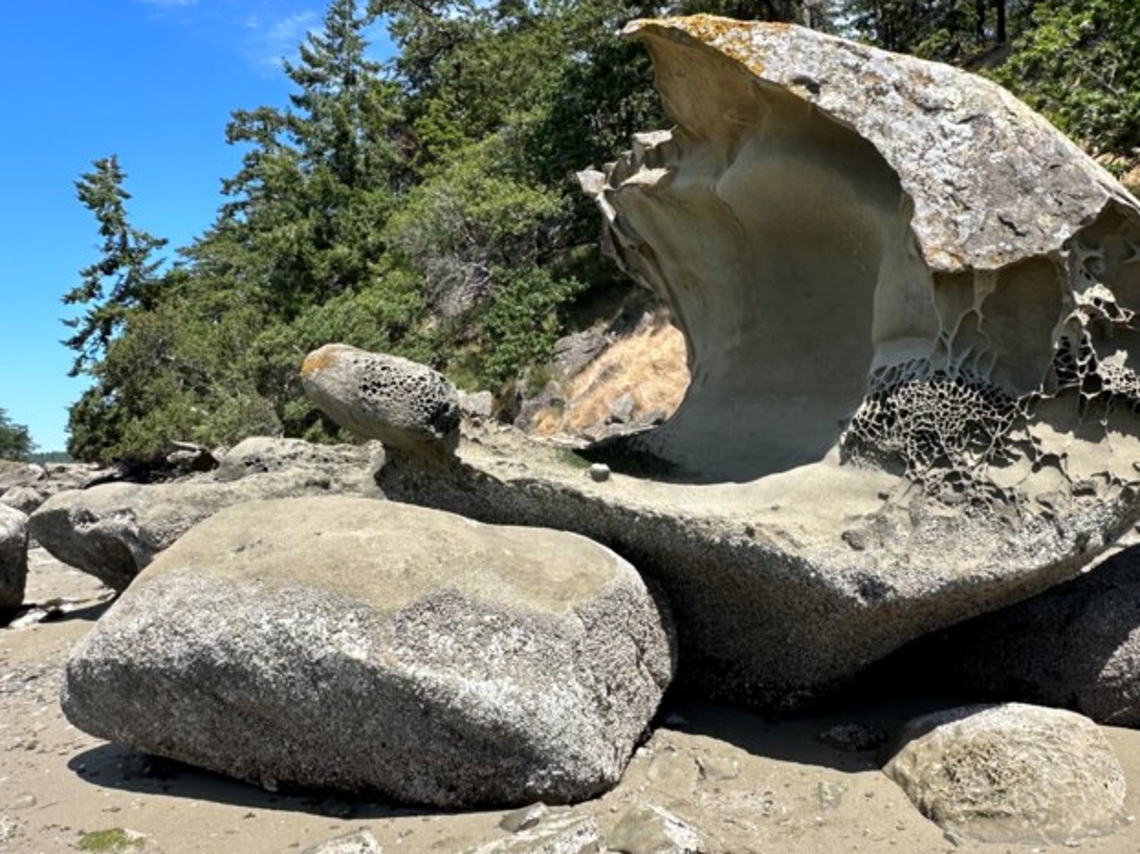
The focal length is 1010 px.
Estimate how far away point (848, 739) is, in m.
3.84
